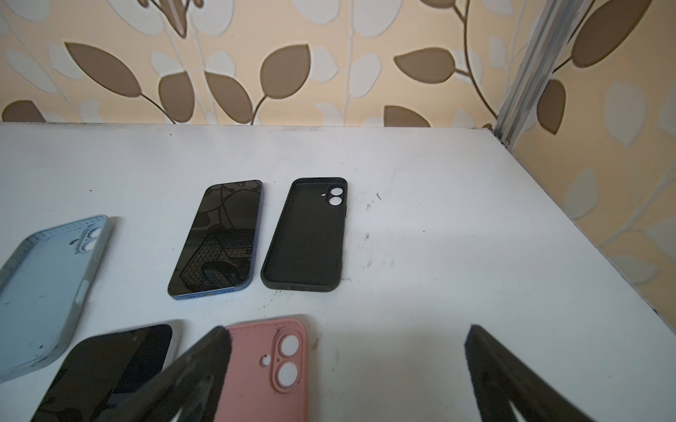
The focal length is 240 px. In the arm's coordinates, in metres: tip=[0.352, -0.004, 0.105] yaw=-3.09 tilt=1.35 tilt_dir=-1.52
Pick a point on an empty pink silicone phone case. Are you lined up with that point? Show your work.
Empty pink silicone phone case: at (263, 365)
Spot straight below the gripper: (340, 406)
Error right in the picture ≈ -0.055 m
Error up in the picture ≈ 0.022 m
Picture right, in the arm's axes = (cos(yaw), sin(yaw)) = (cos(-3.09), sin(-3.09)) = (-0.999, -0.052)
Picture up, in the arm's axes = (-sin(yaw), cos(yaw)) = (0.052, -0.999)
Move = error right · picture right + error up · picture up = -0.055 · (-0.999, -0.052) + 0.022 · (0.052, -0.999) = (0.056, -0.019) m
New position = tip + move = (0.352, -0.004) + (0.056, -0.019) = (0.408, -0.023) m
Length of the move = √(0.056² + (-0.019)²) = 0.059 m
Lined up (within 0.02 m)? 0.059 ≥ 0.02, so no
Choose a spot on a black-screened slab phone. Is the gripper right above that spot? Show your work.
Black-screened slab phone: at (109, 361)
Spot straight below the gripper: (340, 406)
Error right in the picture ≈ -0.164 m
Error up in the picture ≈ 0.023 m
Picture right, in the arm's axes = (cos(yaw), sin(yaw)) = (cos(-3.09), sin(-3.09)) = (-0.999, -0.052)
Picture up, in the arm's axes = (-sin(yaw), cos(yaw)) = (0.052, -0.999)
Move = error right · picture right + error up · picture up = -0.164 · (-0.999, -0.052) + 0.023 · (0.052, -0.999) = (0.165, -0.014) m
New position = tip + move = (0.352, -0.004) + (0.165, -0.014) = (0.517, -0.018) m
Length of the move = √(0.165² + (-0.014)²) = 0.166 m
Lined up (within 0.02 m)? 0.166 ≥ 0.02, so no
